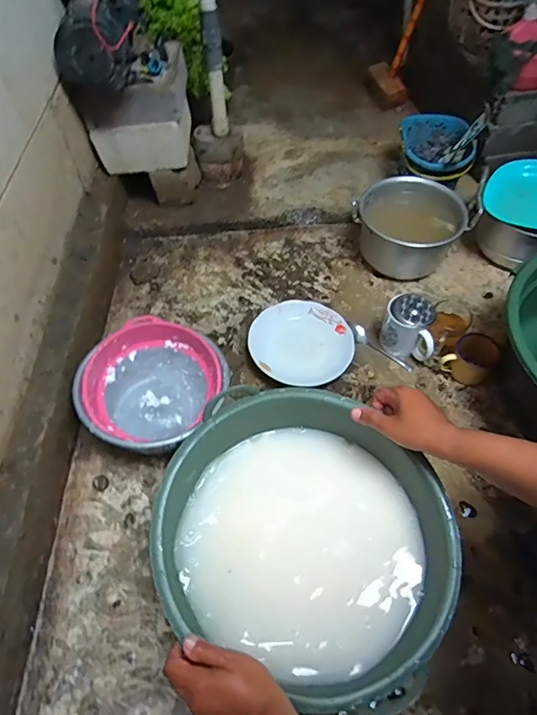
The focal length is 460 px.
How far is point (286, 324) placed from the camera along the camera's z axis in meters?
0.892

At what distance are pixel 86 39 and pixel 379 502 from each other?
880 millimetres

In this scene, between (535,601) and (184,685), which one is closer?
(184,685)

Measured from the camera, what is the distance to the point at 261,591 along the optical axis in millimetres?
562

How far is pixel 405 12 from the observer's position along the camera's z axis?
1.424 m

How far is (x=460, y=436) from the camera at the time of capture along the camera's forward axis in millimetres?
509

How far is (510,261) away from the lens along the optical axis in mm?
978

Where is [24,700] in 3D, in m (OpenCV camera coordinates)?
(-0.301, 0.424, 0.570)

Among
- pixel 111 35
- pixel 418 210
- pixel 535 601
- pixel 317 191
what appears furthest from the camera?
pixel 317 191

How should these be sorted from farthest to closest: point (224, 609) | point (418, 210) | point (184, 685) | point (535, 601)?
1. point (418, 210)
2. point (535, 601)
3. point (224, 609)
4. point (184, 685)

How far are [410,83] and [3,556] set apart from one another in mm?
1606

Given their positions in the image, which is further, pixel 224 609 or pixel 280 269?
pixel 280 269

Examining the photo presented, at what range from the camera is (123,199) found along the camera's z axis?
105.5 cm

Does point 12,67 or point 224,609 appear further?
point 12,67

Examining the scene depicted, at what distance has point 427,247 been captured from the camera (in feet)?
2.864

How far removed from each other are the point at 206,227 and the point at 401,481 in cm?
72.9

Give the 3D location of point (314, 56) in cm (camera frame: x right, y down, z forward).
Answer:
(16.8, -109.7, 168.1)

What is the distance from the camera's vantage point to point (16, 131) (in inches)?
27.13

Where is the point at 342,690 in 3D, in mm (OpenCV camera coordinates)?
(79, 357, 494)

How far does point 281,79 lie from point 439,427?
5.300ft

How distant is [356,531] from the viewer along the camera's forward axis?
60.8 cm

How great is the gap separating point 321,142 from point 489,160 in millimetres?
430

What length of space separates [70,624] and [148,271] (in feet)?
2.138
